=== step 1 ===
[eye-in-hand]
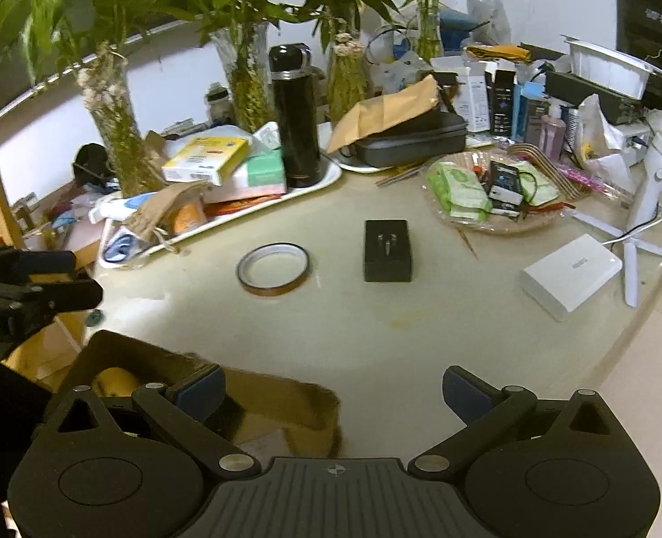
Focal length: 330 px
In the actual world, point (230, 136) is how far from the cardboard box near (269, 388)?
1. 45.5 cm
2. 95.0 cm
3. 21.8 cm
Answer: 1.
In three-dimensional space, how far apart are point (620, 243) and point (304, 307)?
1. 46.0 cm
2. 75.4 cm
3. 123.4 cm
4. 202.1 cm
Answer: 1.
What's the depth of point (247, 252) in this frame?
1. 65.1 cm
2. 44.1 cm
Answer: 2.
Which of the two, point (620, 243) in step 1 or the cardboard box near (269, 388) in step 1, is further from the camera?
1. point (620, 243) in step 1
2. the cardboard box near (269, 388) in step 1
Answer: 1.
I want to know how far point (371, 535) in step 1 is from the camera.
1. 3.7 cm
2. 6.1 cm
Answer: 1.
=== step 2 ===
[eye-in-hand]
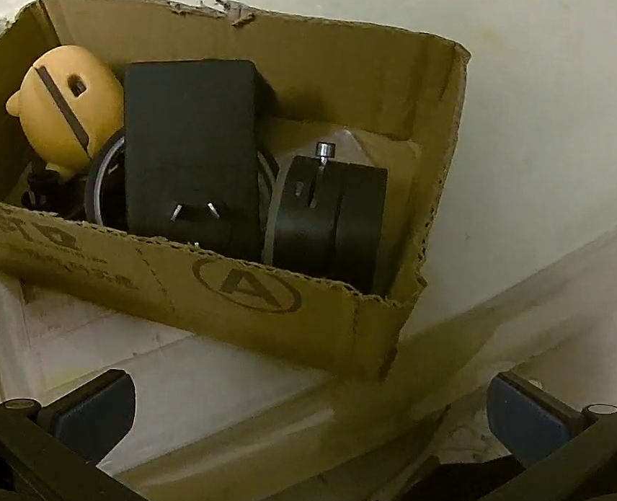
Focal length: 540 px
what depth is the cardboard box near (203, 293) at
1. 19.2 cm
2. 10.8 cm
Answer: 1.
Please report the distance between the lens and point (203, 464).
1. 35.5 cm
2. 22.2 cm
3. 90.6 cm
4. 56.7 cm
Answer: 2.
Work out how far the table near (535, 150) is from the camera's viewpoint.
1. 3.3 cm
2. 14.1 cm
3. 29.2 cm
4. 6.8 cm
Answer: 3.
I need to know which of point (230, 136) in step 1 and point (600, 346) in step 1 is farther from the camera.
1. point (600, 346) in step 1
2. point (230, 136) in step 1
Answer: 2.
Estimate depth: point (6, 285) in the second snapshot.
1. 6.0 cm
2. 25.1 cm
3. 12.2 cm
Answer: 2.
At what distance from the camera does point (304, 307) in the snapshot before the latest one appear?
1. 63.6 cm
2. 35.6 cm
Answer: 2.
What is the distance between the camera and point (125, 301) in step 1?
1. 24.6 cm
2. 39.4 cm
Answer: 2.
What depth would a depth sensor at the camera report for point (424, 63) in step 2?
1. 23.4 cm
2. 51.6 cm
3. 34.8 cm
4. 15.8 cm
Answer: 1.
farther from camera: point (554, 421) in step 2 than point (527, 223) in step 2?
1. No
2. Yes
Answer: 1.
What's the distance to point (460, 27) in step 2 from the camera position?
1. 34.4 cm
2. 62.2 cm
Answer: 1.
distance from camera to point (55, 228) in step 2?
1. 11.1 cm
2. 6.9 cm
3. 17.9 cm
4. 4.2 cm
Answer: 3.
